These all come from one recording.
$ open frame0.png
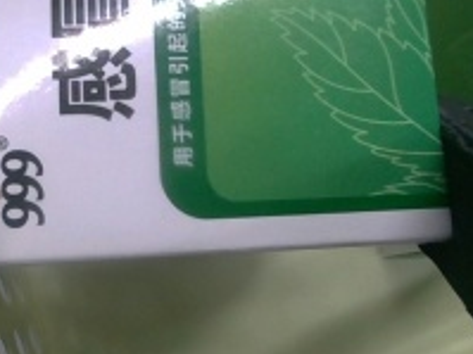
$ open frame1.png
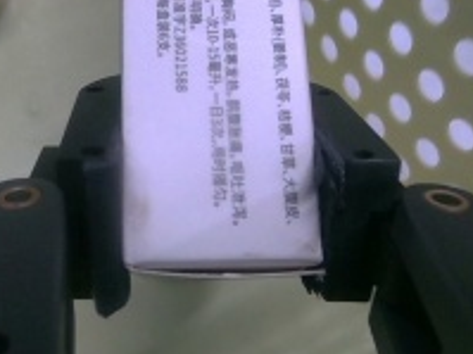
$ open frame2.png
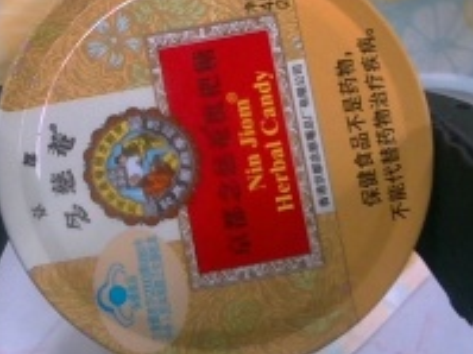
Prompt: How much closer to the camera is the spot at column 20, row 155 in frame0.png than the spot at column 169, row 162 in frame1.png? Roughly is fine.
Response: 1 in

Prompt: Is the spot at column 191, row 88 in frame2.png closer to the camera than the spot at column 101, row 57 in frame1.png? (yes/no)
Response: Yes

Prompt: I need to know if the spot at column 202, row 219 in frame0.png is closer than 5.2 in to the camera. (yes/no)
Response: Yes

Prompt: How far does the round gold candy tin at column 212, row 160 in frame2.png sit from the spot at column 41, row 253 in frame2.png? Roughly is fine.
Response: Roughly 1 in

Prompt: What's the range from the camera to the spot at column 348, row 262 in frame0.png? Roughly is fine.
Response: Roughly 7 in

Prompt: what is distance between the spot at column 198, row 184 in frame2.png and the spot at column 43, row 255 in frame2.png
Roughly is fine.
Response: Roughly 1 in

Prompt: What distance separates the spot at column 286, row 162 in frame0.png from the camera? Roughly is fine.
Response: Roughly 3 in

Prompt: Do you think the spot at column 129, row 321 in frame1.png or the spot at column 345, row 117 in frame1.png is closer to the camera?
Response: The spot at column 345, row 117 in frame1.png

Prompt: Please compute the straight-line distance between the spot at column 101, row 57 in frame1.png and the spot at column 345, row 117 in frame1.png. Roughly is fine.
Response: Roughly 4 in

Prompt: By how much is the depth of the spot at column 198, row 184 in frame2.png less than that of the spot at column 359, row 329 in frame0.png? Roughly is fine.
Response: 4 in

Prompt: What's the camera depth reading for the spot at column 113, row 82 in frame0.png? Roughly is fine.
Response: Roughly 3 in

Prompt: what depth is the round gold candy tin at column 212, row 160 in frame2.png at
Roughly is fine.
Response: Roughly 3 in

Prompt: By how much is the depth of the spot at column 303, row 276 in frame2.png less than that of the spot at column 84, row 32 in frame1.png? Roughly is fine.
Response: 4 in

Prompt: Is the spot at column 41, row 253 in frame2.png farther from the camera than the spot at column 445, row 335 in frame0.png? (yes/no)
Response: No

